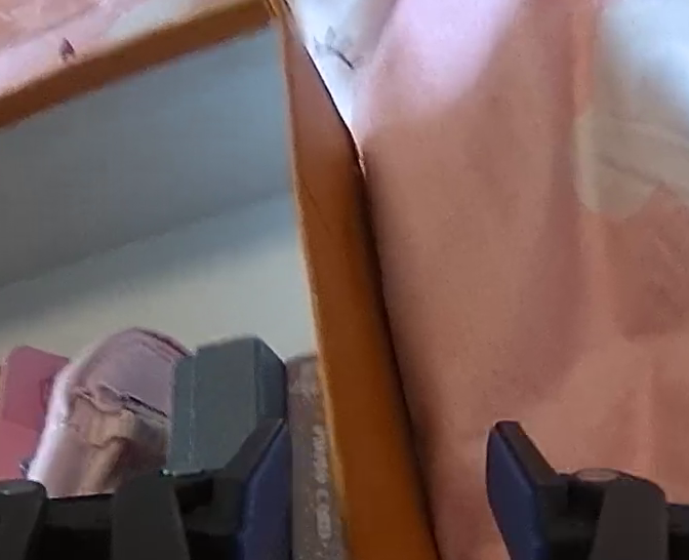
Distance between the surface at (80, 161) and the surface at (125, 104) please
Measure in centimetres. 4.0 centimetres
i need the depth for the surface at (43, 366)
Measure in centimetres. 27.9 centimetres
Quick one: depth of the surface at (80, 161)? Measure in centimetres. 33.0 centimetres
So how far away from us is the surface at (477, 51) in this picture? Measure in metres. 0.314 metres
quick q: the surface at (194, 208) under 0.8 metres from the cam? yes
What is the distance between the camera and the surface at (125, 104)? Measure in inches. 12.1 inches
